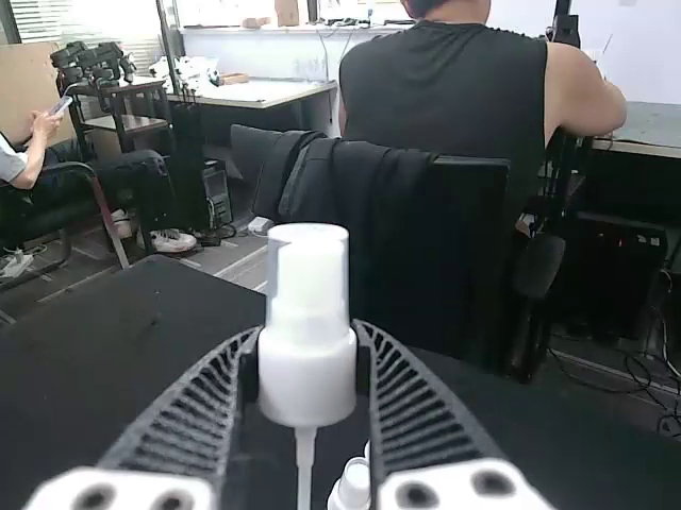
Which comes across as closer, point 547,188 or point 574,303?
point 547,188

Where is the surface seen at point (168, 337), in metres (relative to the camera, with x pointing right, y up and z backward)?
(-0.199, -0.105, -0.579)

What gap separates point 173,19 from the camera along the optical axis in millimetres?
2748

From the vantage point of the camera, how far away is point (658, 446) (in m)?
0.405

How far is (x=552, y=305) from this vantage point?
157.2 centimetres

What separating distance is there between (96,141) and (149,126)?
257 millimetres

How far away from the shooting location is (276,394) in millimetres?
119

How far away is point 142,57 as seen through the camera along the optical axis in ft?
8.622

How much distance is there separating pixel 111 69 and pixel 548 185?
1895 millimetres

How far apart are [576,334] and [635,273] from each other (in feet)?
0.855

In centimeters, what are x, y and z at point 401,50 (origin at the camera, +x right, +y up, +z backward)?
(9.6, 28.7, -69.7)

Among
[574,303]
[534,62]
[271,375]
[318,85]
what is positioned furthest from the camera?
[318,85]

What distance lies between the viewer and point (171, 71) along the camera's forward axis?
2.355 metres

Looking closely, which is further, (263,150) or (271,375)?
(263,150)

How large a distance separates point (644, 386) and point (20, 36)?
2762mm

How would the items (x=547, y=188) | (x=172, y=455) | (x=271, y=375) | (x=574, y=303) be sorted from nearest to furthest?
(x=172, y=455)
(x=271, y=375)
(x=547, y=188)
(x=574, y=303)

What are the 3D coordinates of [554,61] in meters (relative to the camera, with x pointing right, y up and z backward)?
(0.291, 0.249, -0.640)

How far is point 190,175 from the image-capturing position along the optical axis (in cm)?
249.6

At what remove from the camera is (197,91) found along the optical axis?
92.95 inches

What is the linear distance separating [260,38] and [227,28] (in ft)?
0.726

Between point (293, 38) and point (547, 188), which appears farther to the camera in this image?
point (293, 38)

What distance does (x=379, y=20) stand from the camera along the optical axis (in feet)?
7.256

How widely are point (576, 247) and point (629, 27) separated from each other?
74.4cm
